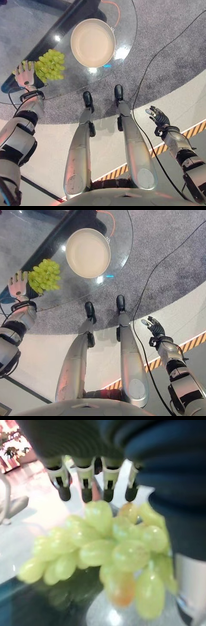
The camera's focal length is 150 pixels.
Point [136, 551] appears at a camera distance of 10.6 cm.
The additional distance from the camera to point [77, 618], beyond point [175, 541], is 7.7 cm.
Point [35, 449] has a depth from the camera of 8.3 cm.
Looking at point [145, 485] and point [87, 607], the one further back is point [87, 607].
The distance between the lens and point [182, 599] is 6.4 cm.
